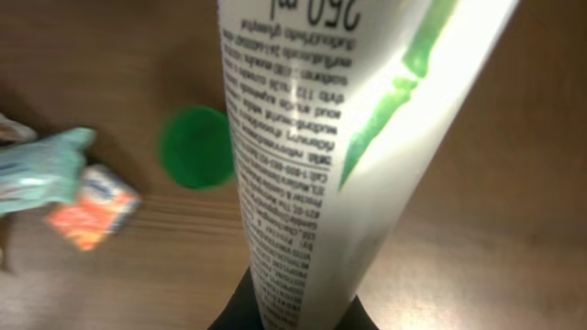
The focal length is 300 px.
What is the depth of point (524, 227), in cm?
30.8
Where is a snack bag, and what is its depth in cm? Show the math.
Location: (84, 221)
Edges: (69, 240), (118, 179)
Size in pixels = sqrt((118 - 69)^2 + (240 - 179)^2) = 78 px
Real size: about 7.8 cm
Distance from the camera = focal length * real size / size in pixels = 300 * 7.8 / 78 = 30.0 cm
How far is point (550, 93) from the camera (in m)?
0.299
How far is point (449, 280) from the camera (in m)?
0.314
